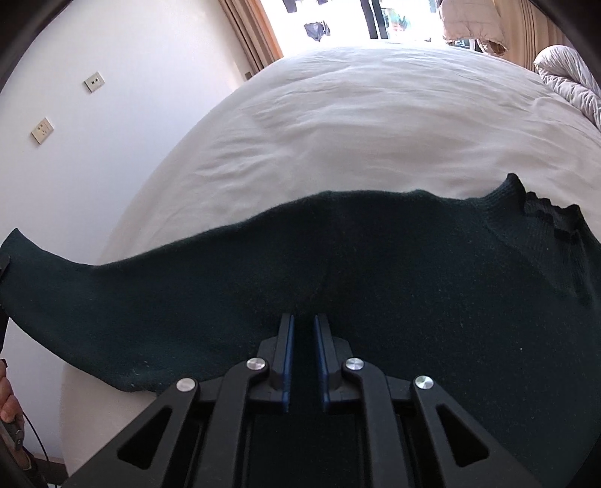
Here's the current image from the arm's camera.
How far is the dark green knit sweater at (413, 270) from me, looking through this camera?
Approx. 116 millimeters
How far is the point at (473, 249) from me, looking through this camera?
Approx. 111 millimeters
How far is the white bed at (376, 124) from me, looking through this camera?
Approx. 197 millimeters
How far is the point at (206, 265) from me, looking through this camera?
Approx. 153 millimeters
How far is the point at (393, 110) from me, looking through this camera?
Approx. 208 millimeters
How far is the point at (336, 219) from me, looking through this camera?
Approx. 132 millimeters
